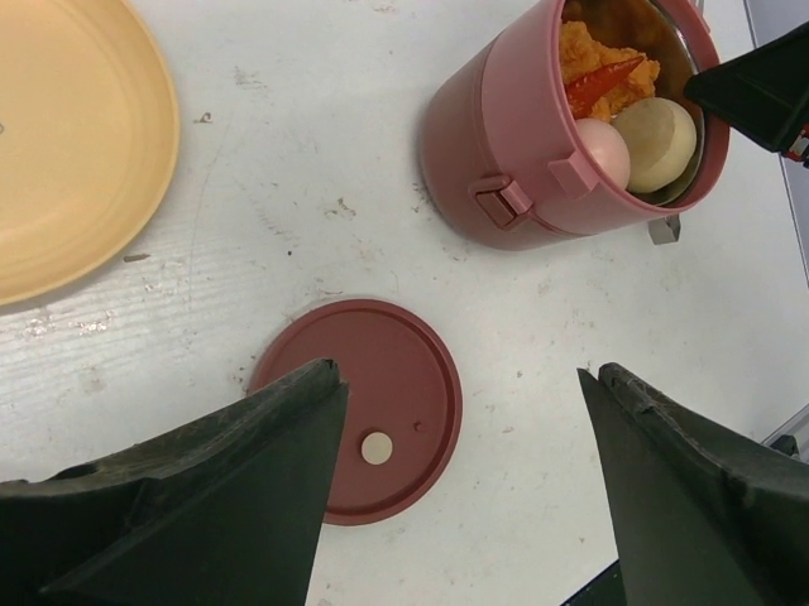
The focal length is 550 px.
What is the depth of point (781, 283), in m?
0.673
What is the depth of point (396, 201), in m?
0.393
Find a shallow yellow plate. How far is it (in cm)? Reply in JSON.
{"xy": [66, 125], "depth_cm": 28.6}
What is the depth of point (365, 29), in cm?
38.9
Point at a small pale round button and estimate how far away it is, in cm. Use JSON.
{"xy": [376, 442], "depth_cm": 36.0}
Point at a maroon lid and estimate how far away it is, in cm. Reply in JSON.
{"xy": [364, 333], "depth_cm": 36.9}
